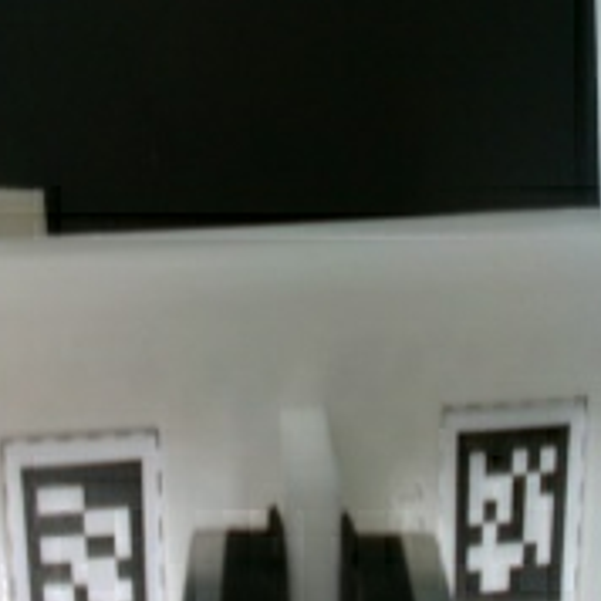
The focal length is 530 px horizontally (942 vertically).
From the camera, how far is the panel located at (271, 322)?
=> 84mm
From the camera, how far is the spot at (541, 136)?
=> 163mm
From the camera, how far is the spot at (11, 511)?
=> 84mm
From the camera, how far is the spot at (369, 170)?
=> 157mm
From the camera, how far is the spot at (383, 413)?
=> 88mm
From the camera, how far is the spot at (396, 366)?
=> 87mm
